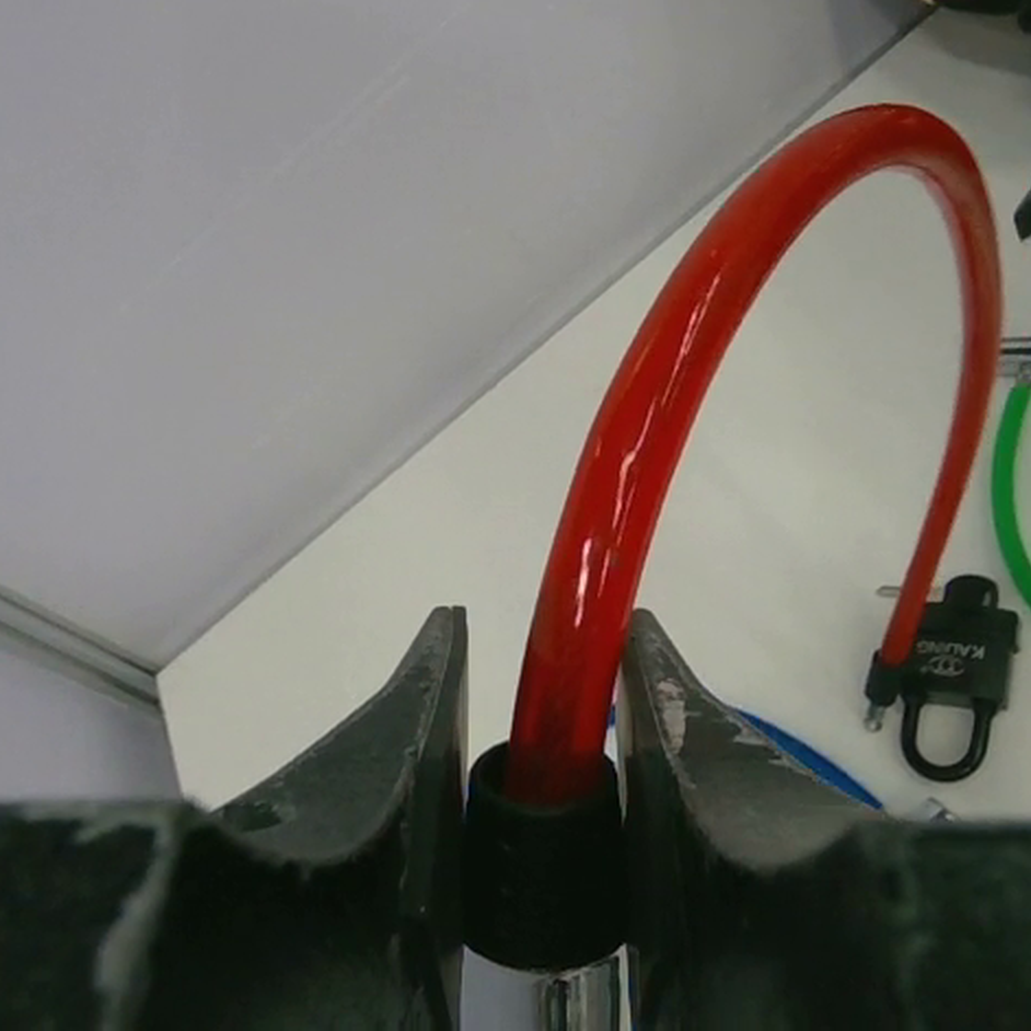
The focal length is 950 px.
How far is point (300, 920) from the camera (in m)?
0.05
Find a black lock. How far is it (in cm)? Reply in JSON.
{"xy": [953, 675], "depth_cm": 46.4}
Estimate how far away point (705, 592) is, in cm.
58.9
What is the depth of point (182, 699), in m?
0.77
